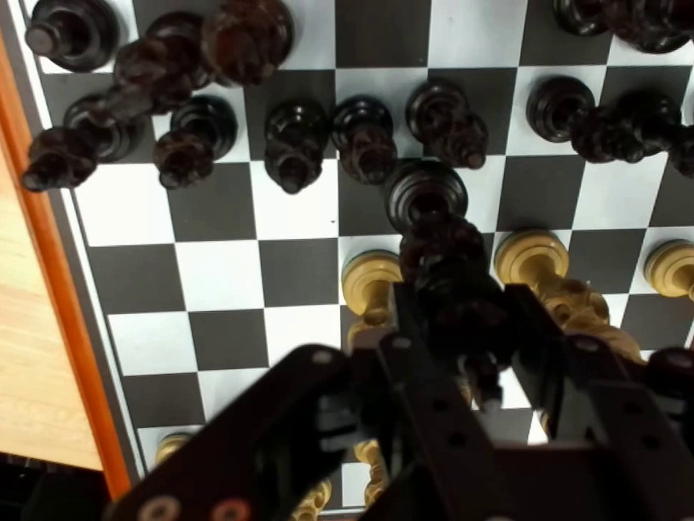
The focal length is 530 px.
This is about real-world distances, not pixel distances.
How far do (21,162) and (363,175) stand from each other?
164mm

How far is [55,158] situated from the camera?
18.3 cm

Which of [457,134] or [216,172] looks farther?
[216,172]

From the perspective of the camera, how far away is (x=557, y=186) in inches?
9.93

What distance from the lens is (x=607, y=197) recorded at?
256 millimetres

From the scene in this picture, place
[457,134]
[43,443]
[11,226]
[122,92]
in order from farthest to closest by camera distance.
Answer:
[43,443], [11,226], [457,134], [122,92]

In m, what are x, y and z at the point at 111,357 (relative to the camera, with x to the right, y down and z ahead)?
(-0.125, 0.052, 0.288)

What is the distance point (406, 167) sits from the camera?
229 mm

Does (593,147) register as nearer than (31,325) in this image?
Yes

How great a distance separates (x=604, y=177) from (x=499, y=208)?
0.052m

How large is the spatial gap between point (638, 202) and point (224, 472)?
246 millimetres

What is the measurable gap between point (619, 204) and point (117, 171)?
23.8 cm

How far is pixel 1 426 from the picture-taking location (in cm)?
33.4

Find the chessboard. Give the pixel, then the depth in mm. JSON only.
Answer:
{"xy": [52, 281], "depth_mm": 272}

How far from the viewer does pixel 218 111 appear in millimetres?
225

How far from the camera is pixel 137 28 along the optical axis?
21.4 cm

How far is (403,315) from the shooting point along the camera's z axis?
5.68 inches

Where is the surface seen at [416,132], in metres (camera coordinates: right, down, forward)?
(0.030, -0.055, 0.226)
